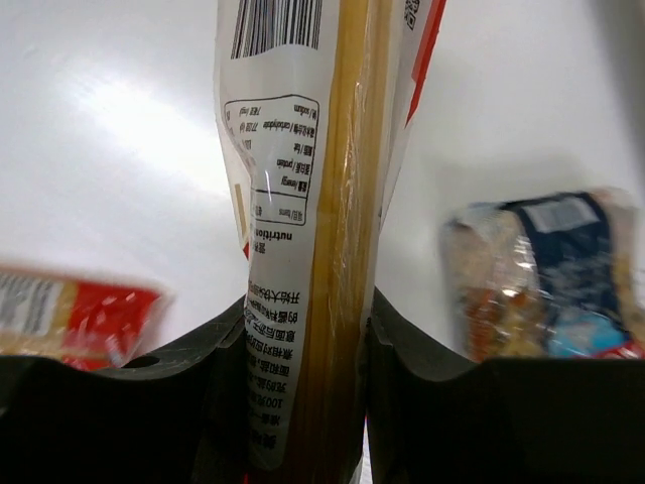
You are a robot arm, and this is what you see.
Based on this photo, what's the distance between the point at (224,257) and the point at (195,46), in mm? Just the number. 144
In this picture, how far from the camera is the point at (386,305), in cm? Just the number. 11.7
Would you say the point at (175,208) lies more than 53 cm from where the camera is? No
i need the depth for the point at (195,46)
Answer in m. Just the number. 0.265
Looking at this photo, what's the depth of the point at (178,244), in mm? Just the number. 271
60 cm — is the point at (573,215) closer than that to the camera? Yes
